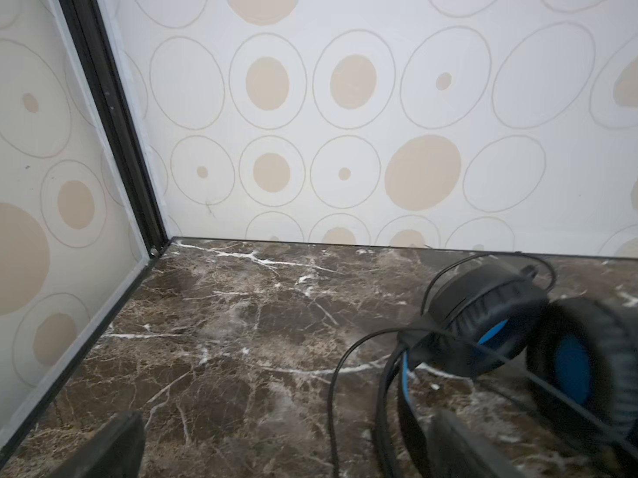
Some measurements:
| the black headphones at (600, 354) forward distance from tips along the tool axis | 0.08 meters. |
| the black headphones at (600, 354) left-right relation to gripper | Right. |
